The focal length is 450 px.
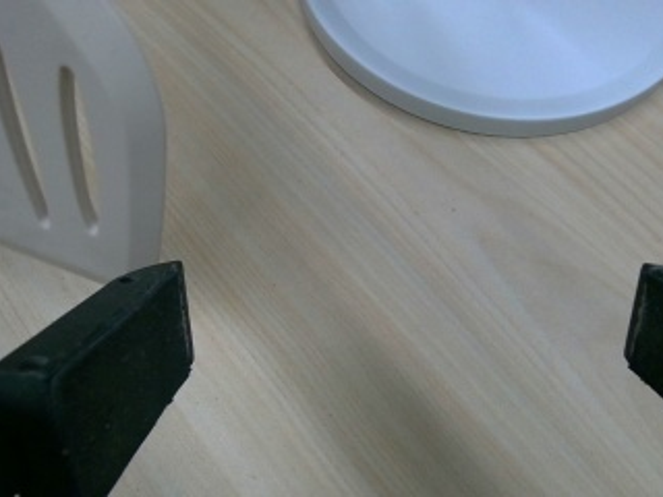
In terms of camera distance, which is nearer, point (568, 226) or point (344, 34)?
point (568, 226)

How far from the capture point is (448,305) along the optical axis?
17.7 centimetres

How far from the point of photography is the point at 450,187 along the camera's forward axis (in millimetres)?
193

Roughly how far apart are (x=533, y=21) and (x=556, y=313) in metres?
0.140

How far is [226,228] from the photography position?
7.59 inches

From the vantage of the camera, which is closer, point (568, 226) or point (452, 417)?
point (452, 417)

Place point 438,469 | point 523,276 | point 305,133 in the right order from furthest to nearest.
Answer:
point 305,133 → point 523,276 → point 438,469

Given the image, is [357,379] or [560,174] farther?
[560,174]

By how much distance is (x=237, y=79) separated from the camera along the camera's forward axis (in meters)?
0.217

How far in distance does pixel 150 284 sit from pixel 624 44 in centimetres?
23.2

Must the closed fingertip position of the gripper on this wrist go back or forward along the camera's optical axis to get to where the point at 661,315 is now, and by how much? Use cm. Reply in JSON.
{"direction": "back", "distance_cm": 3.3}

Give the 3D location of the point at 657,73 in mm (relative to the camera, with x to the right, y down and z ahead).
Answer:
(150, -80, 193)

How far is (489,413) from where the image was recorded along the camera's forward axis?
0.163 meters

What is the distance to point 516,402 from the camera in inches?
6.46

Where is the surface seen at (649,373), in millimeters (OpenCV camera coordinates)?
(62, 24, 82)

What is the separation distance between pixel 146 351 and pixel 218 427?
10.5 centimetres

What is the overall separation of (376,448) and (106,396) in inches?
4.65

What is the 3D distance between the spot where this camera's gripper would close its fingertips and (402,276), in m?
0.072

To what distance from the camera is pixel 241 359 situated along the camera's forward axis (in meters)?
0.175

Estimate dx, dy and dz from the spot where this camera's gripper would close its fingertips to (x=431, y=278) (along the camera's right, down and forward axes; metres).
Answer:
(0.023, 0.006, 0.070)

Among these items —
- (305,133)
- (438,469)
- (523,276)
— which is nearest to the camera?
(438,469)

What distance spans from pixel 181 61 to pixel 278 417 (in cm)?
17.0

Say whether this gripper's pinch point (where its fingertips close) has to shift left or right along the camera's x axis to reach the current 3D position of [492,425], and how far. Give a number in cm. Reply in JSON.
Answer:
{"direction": "right", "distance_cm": 4.1}

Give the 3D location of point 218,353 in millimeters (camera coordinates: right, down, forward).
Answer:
(-43, 40, 177)

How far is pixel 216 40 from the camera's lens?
0.738ft

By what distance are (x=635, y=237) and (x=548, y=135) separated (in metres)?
0.058

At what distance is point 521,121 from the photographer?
0.626 ft
